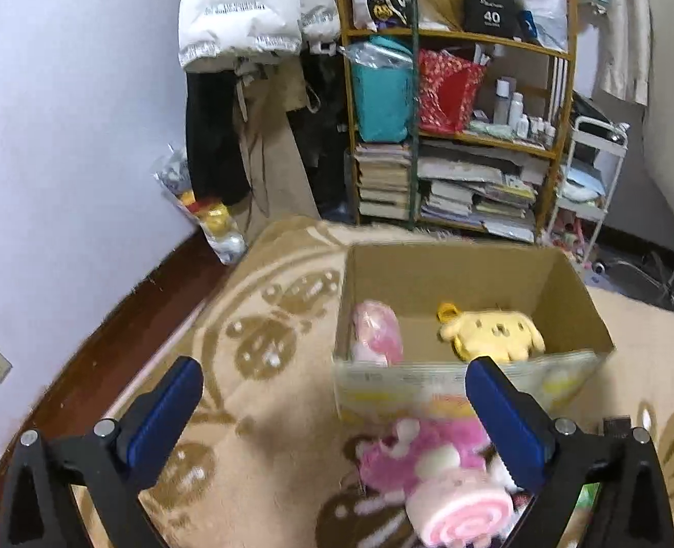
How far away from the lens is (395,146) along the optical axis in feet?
3.035

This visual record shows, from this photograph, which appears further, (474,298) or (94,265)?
(94,265)

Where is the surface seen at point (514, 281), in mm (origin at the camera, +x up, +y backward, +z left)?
(-10, -323, -205)

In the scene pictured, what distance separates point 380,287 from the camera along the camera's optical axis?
349mm

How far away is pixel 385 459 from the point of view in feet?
0.716

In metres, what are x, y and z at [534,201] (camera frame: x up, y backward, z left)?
(0.245, -0.907, -0.674)

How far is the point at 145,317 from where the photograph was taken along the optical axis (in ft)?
3.405

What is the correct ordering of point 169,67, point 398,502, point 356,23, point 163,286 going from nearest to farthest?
1. point 398,502
2. point 356,23
3. point 169,67
4. point 163,286

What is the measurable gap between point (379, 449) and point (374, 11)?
990 mm

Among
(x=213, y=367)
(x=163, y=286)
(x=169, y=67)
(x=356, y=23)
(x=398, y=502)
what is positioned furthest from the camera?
(x=163, y=286)

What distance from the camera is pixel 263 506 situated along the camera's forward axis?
22.7cm

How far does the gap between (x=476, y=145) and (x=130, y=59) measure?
46.17 inches

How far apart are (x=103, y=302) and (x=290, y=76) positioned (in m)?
0.990

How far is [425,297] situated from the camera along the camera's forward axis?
1.157 ft

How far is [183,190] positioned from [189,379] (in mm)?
1010

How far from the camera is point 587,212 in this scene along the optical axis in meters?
0.776

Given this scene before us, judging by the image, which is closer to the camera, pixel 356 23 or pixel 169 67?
pixel 356 23

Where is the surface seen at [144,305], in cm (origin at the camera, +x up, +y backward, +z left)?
(-12.4, -103.9, 73.2)

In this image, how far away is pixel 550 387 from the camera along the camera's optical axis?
0.220 m

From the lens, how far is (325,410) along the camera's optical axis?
11.65 inches

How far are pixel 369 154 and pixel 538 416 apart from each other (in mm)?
988

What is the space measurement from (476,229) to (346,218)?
515mm
